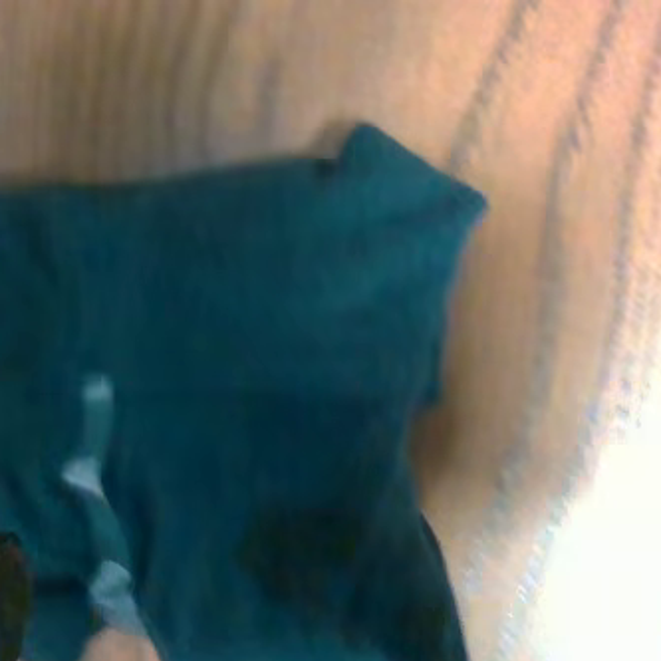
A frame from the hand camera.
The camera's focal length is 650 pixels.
**Question:** Left/right offset of the green cloth located at [124, 376] with respect to the end effector? Round it. Answer in a sentence.
**Answer:** Relative to the jaws, the side-to-side position of the green cloth located at [124, 376] is 5 centimetres to the left.

**Question:** How far must the end effector move forward until its tips are level with the green cloth located at [124, 376]? Round it. Answer in a sentence.
**Answer:** Ignoring sideways offset, the green cloth located at [124, 376] is ahead of the fingertips along the gripper's axis by 6 centimetres.

